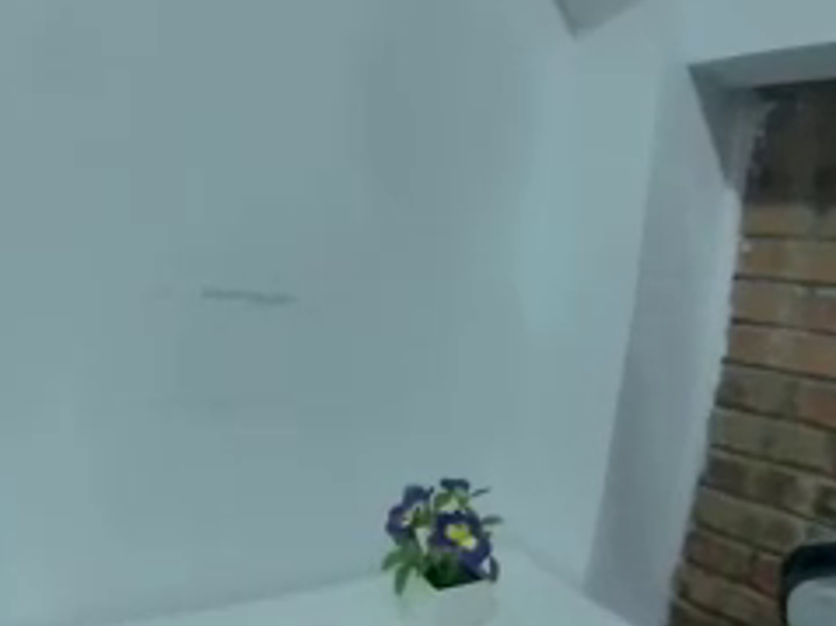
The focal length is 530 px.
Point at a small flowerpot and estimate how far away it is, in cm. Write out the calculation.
Position in the image: (438, 613)
Endpoints: (399, 608), (494, 613)
Span in the image = sqrt((494 - 399)^2 + (613 - 608)^2) = 95 px
Real span ≈ 9.1 cm
Distance = focal length * real span / span in the image = 530 * 9.1 / 95 = 50.8 cm
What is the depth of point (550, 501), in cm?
66.3
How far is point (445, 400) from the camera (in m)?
0.616
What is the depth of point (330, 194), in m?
0.485
